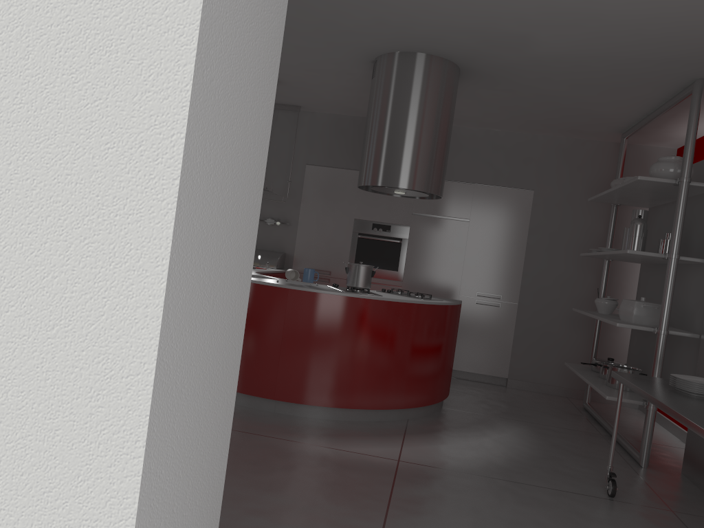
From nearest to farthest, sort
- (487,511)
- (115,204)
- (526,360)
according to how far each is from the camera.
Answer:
(115,204) → (487,511) → (526,360)

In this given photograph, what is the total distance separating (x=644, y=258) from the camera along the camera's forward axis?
4519mm

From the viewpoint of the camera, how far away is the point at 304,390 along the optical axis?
4.13 meters

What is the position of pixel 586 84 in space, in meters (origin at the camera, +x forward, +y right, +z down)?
(4.44, 1.71, -1.31)

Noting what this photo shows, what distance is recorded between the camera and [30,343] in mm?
693

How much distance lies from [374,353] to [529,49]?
224 centimetres

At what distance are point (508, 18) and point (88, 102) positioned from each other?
3.27m

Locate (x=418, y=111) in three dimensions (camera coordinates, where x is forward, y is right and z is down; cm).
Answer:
(425, 46, -106)

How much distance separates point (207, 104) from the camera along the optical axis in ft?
2.34

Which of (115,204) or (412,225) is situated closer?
(115,204)

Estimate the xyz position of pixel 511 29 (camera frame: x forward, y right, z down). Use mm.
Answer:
(3632, 948, -1394)

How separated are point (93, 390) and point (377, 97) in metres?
3.96

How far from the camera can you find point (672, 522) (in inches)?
124

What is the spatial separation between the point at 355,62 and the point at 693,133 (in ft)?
7.89

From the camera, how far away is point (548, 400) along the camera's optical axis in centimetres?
587

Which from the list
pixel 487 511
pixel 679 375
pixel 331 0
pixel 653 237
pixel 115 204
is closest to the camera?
pixel 115 204

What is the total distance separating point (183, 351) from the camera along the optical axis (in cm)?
74

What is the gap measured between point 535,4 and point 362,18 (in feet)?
3.47

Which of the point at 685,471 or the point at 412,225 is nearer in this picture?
the point at 685,471

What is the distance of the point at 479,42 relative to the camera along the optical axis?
391cm

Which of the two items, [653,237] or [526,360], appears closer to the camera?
[653,237]

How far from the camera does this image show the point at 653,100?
4607 mm

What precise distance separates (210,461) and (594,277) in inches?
231
